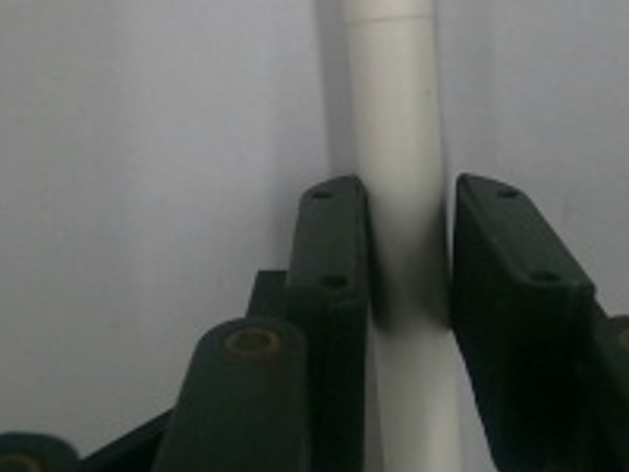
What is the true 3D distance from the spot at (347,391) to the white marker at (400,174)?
3.0 centimetres.
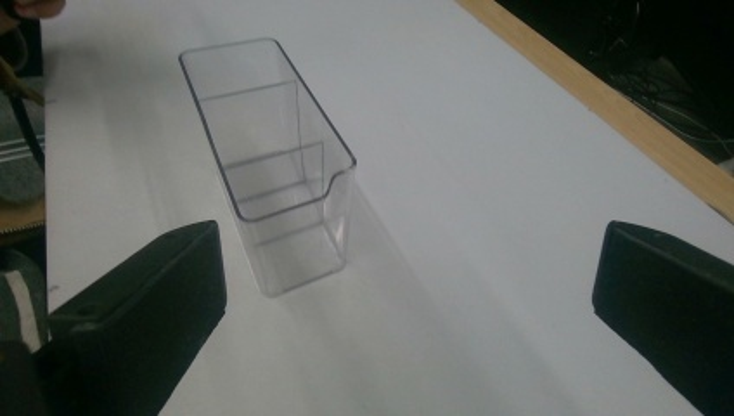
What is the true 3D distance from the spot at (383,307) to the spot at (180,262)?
19.4 centimetres.
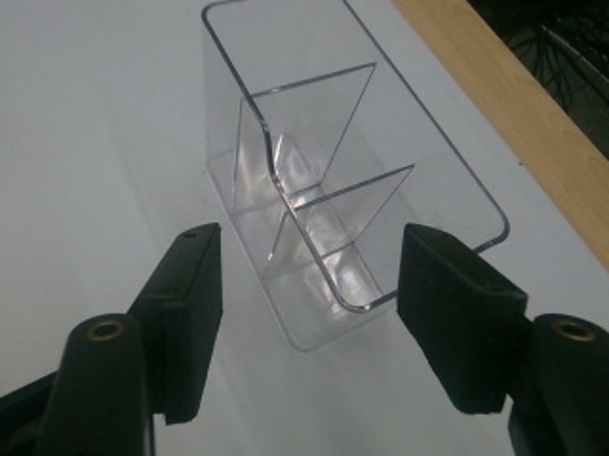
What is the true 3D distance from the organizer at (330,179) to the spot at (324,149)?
2.5 centimetres.
